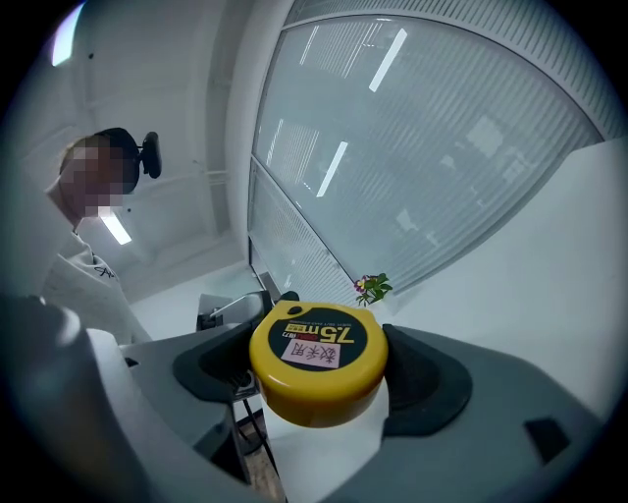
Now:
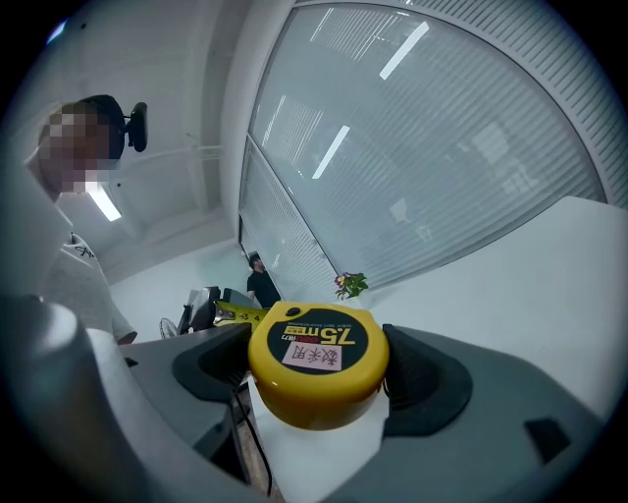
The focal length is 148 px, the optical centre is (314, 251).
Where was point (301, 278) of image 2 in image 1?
[315, 294]
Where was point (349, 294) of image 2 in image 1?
[372, 299]
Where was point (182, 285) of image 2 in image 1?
[193, 306]
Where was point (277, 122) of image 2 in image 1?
[279, 140]
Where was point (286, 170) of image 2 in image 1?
[291, 185]
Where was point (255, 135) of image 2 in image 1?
[259, 155]
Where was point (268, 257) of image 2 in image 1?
[279, 278]
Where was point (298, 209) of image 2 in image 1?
[307, 222]
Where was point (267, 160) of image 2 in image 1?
[272, 178]
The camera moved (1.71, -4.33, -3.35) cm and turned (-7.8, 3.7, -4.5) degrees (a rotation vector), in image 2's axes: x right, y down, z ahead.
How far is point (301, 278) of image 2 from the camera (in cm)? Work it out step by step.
Match in image 1: (315, 294)
Lens distortion: small
Corrected for the turn = (315, 294) rotated by (7.8, -3.7, 4.5) degrees = (303, 273)
Parallax in y = 273 - 278 = -5 px, too small to triangulate
Depth: about 114.5 cm
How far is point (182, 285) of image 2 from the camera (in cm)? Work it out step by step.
Match in image 1: (193, 306)
Lens distortion: too large to triangulate
Depth: about 190.2 cm
